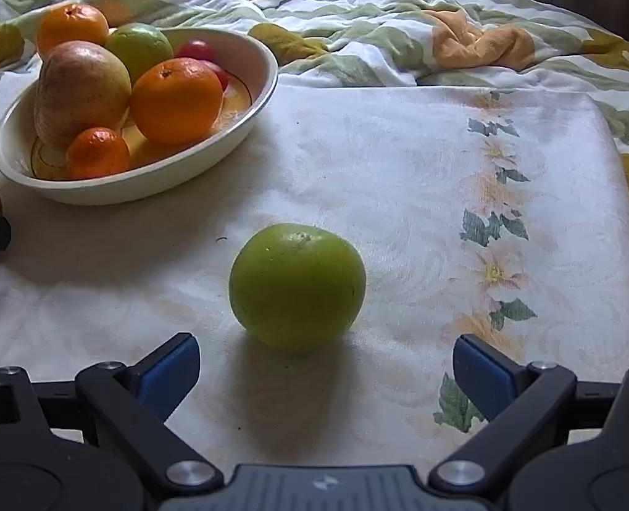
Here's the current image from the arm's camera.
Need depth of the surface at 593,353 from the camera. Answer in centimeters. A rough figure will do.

17 centimeters

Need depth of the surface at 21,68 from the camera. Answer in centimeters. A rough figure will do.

81 centimeters

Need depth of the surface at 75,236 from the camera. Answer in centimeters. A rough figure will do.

23 centimeters

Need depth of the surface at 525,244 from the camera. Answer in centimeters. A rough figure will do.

22 centimeters

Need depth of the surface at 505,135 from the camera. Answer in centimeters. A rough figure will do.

28 centimeters

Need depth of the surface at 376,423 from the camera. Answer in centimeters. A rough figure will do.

17 centimeters

